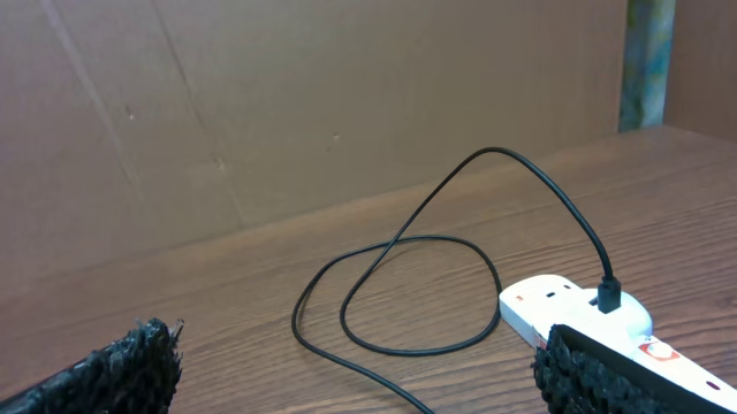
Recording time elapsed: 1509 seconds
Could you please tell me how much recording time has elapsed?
The elapsed recording time is 1509 seconds.
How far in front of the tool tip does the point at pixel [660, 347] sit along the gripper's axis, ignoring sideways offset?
Approx. 114 millimeters
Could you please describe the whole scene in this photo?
A white power strip rests on a brown wood-grain surface, with a black cable plugged into it by a white plug. The cable arches up and loops across the surface in front of a plain brown panel. Two dark, rough-textured gripper fingers reach in from the lower edges.
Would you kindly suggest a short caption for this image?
Looped black cable on a wood-grain surface
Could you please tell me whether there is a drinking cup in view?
No, there is no drinking cup in view.
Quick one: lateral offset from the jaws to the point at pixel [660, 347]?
Right by 195 millimeters
